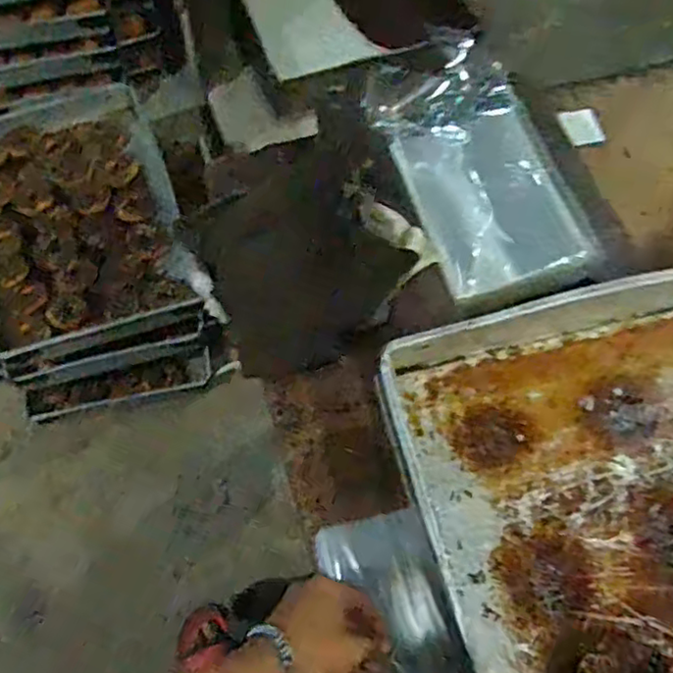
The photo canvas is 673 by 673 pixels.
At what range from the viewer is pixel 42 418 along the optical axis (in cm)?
128.2

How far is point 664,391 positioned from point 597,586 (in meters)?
0.179

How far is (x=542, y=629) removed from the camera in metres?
0.507

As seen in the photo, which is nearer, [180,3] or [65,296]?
[65,296]

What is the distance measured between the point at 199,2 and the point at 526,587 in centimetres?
184.8

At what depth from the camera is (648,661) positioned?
0.474 meters

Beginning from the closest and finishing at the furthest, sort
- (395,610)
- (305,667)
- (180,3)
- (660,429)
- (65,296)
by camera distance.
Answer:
(305,667)
(395,610)
(660,429)
(65,296)
(180,3)

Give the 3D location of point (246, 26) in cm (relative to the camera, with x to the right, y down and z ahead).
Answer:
(-27.5, -90.4, 198.9)

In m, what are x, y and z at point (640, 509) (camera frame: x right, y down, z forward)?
(0.242, 0.142, 0.555)

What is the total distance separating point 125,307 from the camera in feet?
4.078

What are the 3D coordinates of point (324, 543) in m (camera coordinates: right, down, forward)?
(-0.012, 0.179, 0.556)

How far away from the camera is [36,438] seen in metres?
1.288

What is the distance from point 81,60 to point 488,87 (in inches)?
52.74

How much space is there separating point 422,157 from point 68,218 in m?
0.932

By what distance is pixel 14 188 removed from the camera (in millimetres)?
1368

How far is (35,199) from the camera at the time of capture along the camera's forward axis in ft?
4.476

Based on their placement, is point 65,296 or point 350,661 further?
point 65,296

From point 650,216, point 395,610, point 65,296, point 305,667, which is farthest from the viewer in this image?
point 65,296

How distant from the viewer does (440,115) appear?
0.694 m

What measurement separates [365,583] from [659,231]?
1.586ft

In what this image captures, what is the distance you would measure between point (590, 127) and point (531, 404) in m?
0.370

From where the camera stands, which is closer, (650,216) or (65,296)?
(650,216)

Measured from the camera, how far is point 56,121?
4.852 ft
